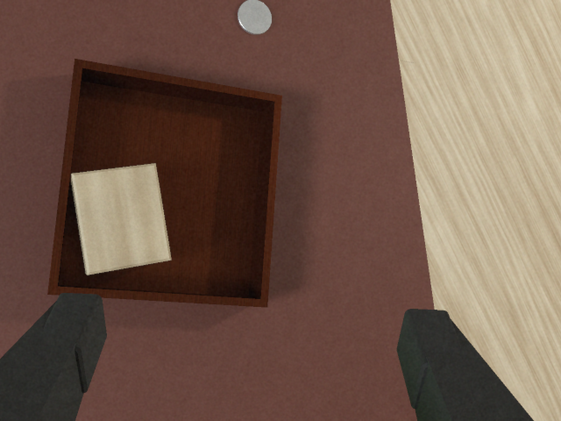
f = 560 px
3D dist the block at pixel <120, 217> to the coin at pixel <254, 17>: 15.3 centimeters
more distant of the block at pixel <120, 217> / the tray at pixel <197, 181>: The tray
real distance pixel <486, 207> to the tray at pixel <197, 181>: 20.3 centimeters
camera-nearest of pixel <232, 295> and pixel <141, 258>: Pixel <141, 258>
true distance pixel <254, 351> to pixel <354, 231>: 9.6 centimeters
camera-to-pixel <486, 207> distance: 39.4 centimeters
